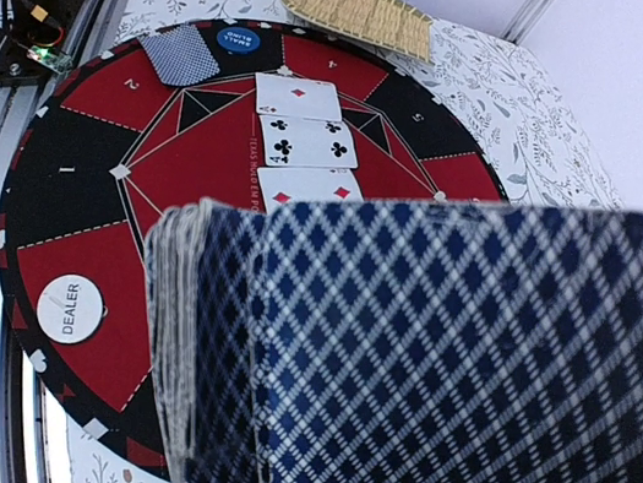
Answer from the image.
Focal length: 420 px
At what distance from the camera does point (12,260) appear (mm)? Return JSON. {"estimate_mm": 240}
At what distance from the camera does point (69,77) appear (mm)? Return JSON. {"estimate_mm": 328}
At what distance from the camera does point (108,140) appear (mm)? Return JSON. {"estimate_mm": 311}
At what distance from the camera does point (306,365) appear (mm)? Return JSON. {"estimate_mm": 53}
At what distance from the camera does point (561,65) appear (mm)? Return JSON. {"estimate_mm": 622}
